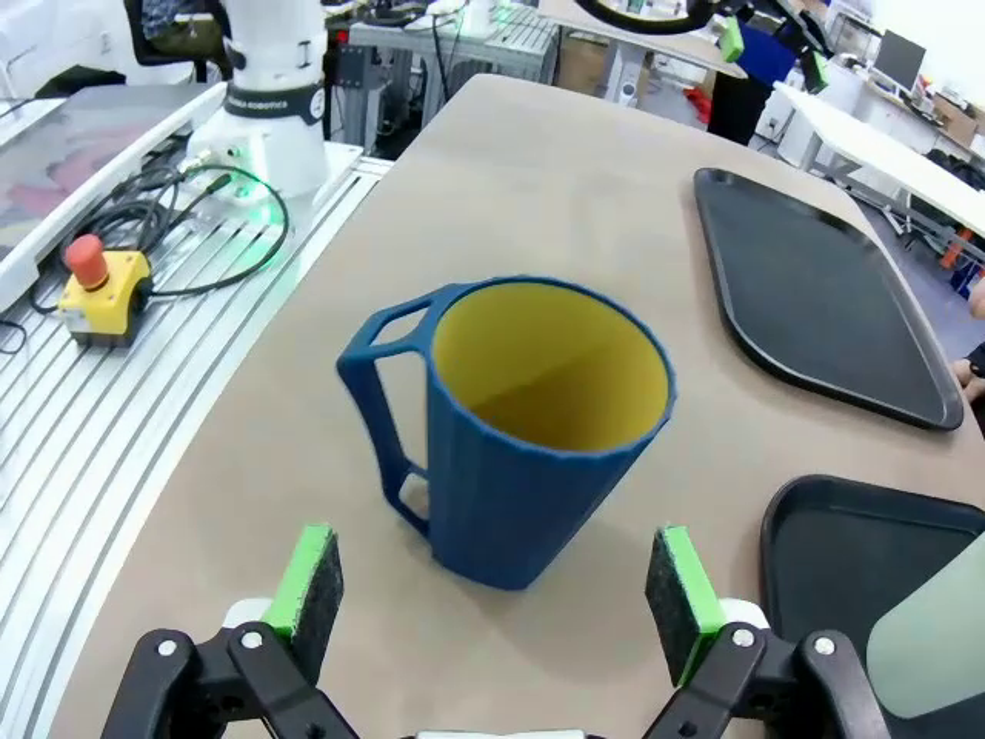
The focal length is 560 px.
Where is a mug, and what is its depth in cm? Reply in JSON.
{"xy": [551, 385], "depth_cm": 21.8}
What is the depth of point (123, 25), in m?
1.973
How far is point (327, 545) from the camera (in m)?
0.120
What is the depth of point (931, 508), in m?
0.291
